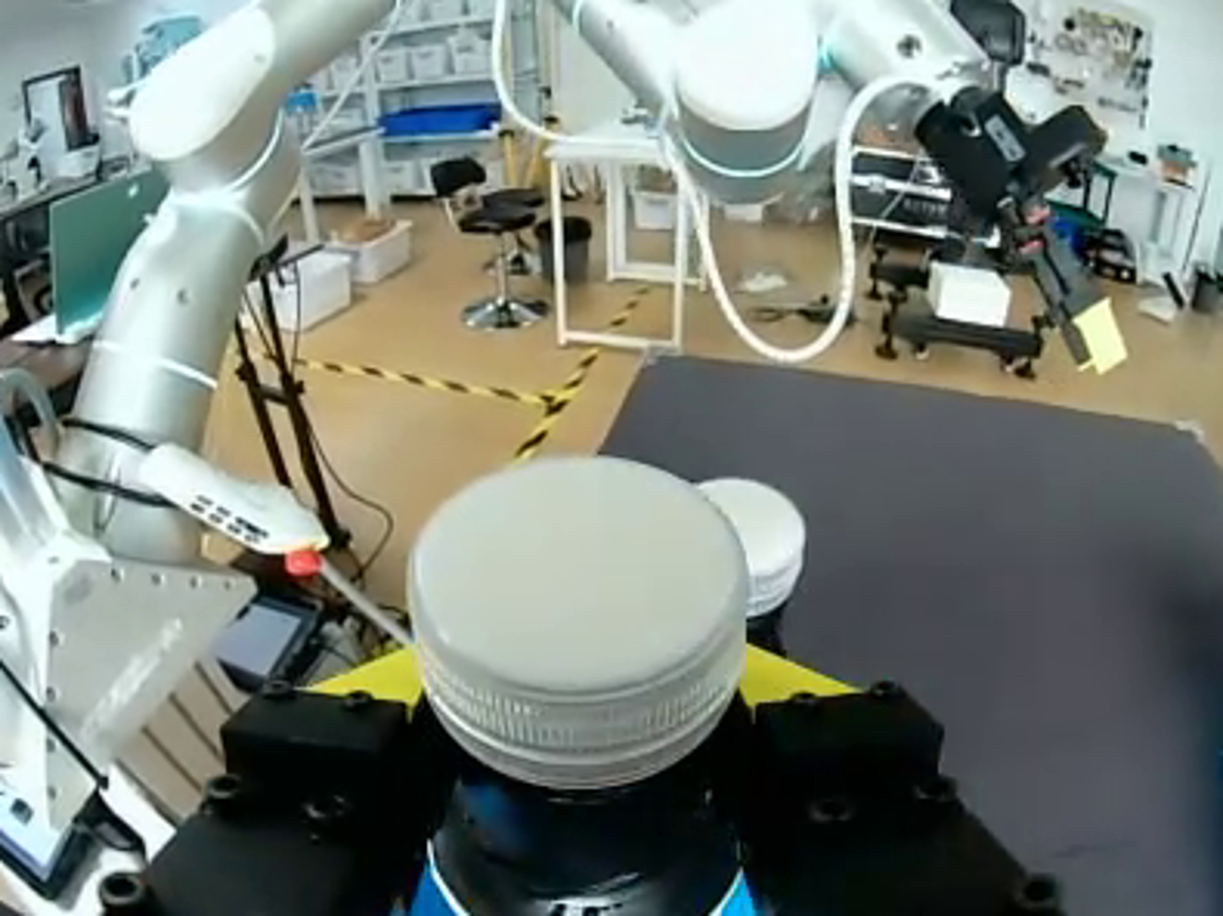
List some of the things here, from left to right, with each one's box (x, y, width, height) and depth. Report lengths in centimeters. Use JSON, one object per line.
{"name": "black tripod", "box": [235, 238, 115, 313], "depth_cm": 132.7}
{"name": "white storage box", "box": [266, 248, 87, 83], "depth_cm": 259.8}
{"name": "white storage box", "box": [331, 220, 81, 68], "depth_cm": 301.6}
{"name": "blue plastic bin", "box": [381, 102, 121, 34], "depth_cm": 389.6}
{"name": "white storage box", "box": [409, 40, 43, 40], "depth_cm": 378.5}
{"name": "black office chair", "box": [430, 158, 118, 173], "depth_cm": 249.1}
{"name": "white storage box", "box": [449, 31, 40, 43], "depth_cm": 369.7}
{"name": "white storage box", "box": [632, 189, 46, 43], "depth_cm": 330.2}
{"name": "white storage box", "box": [929, 263, 83, 65], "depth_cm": 219.4}

